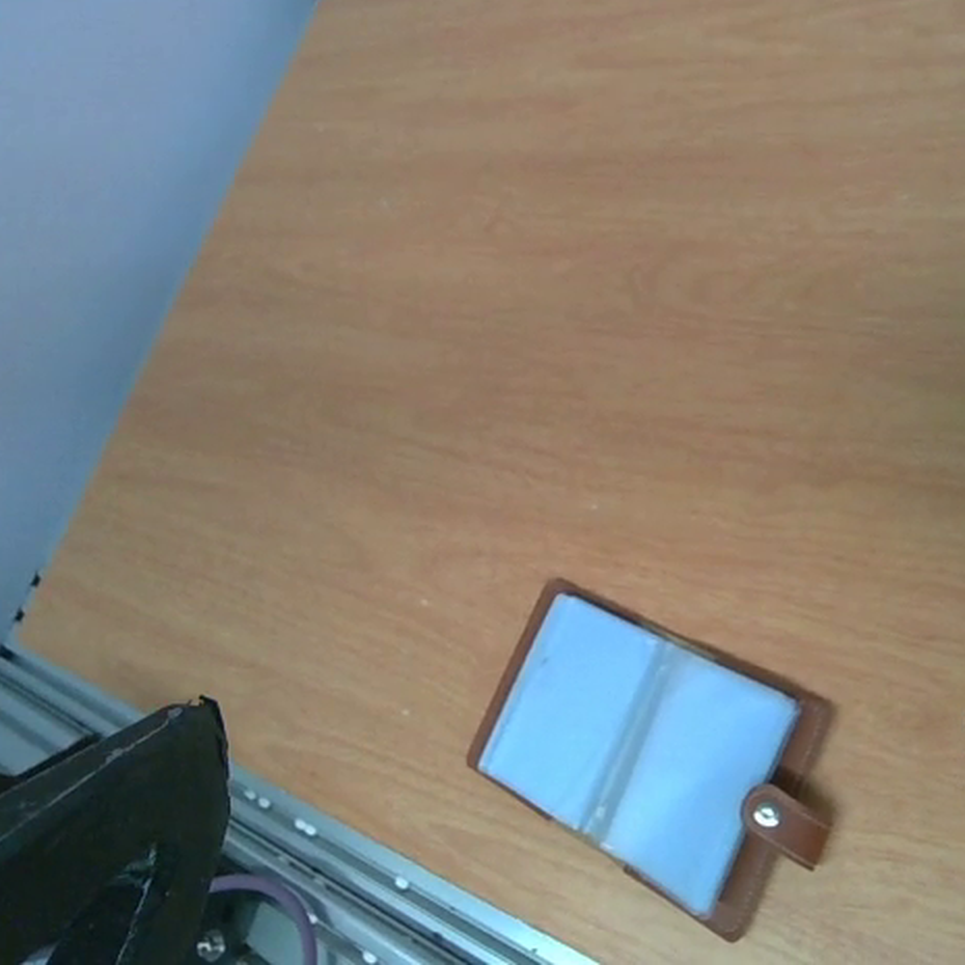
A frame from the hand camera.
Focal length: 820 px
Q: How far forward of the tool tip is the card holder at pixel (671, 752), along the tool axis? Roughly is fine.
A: 8 in.
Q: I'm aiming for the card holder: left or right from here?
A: Right.
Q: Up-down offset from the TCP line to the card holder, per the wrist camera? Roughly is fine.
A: Down by 8 in.
